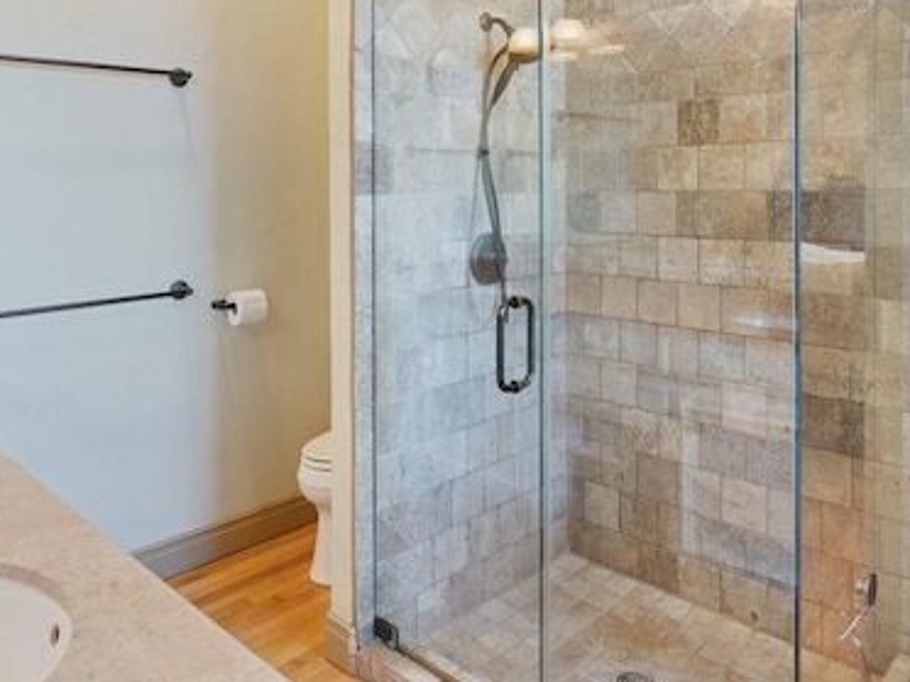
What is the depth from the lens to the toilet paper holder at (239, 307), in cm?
280.5
